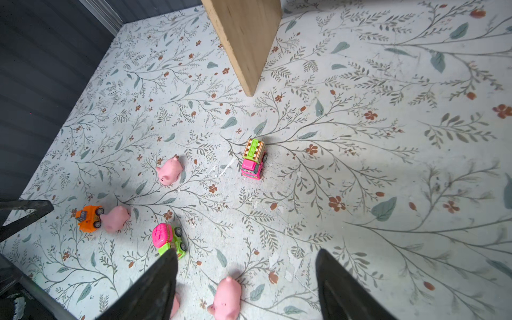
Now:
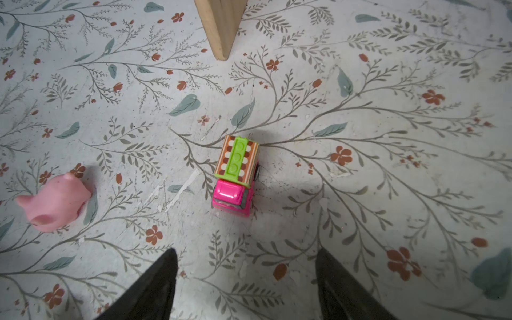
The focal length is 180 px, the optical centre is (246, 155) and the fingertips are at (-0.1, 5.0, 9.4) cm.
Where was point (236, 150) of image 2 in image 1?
[253, 145]
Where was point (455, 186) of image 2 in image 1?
[373, 165]
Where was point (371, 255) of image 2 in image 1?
[320, 199]
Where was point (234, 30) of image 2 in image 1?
[257, 78]
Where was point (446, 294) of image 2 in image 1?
[356, 218]
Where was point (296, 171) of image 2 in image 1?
[286, 158]
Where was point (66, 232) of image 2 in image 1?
[171, 187]
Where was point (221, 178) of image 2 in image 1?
[245, 158]
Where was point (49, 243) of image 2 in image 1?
[164, 191]
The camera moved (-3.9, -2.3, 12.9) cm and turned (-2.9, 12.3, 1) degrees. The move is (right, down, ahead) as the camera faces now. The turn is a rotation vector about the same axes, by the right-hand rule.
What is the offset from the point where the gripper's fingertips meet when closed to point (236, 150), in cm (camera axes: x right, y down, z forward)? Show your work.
Match in image 1: (253, 145)
Lens distortion: small
Without the rotation = (253, 145) rotated by (2.9, -12.3, -1) degrees = (214, 136)
Disparity in x = 214 - 236 = -22 px
Pixels from centre = 214 - 246 = -32 px
Depth = (focal length * move right - pixels from centre * move ahead) / disparity = (180 * (-3.9) - (-32) * 12.9) / (-22) = (-702 - (-412.8)) / (-22) = -289.2 / (-22) = 13.1 cm
Right of the camera = (x - centre x) * depth / focal length = (236 - 246) * 13.1 / 180 = -0.7 cm
Down from the camera = (y - centre y) * depth / focal length = (150 - 155) * 13.1 / 180 = -0.4 cm
Offset = (right, down, depth) - fingertips = (-0.7, -0.4, 13.1) - (-0.1, 5.0, 9.4) = (-0.6, -5.4, 3.7) cm
Between the fingers? no
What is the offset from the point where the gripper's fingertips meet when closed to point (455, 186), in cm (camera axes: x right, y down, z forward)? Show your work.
Match in image 1: (373, 165)
Lens distortion: small
Without the rotation = (373, 165) rotated by (2.9, -12.3, -1) degrees = (322, 154)
Disparity in x = 322 - 455 = -133 px
Pixels from centre = 322 - 246 = 76 px
Depth = (focal length * move right - pixels from centre * move ahead) / disparity = (180 * (-3.9) - 76 * 12.9) / (-133) = (-702 - 980.4) / (-133) = -1682.4 / (-133) = 12.6 cm
Right of the camera ~ 14.7 cm
Down from the camera ~ 2.0 cm
Offset = (right, down, depth) - fingertips = (14.7, 2.0, 12.6) - (-0.1, 5.0, 9.4) = (14.8, -3.0, 3.2) cm
Between the fingers? no
